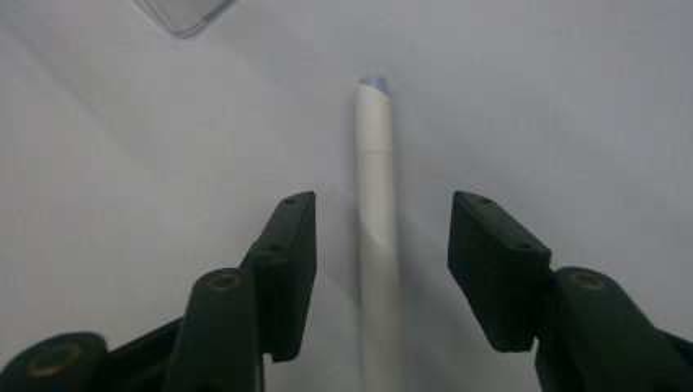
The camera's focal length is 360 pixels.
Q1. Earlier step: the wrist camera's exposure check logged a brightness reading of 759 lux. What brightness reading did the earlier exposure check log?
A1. 759 lux

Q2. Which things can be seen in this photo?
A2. White pen-like stick, clear plastic object, black gripper fingers, pale surface

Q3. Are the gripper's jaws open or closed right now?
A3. Open

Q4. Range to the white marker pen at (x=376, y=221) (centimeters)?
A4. 10.9

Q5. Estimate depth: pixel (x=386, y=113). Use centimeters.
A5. 12.0

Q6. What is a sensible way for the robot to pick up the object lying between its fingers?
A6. Close the fingers gently on both of its long sides so it doesn't roll or slip.

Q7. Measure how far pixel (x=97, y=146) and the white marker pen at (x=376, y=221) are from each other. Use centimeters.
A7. 10.6

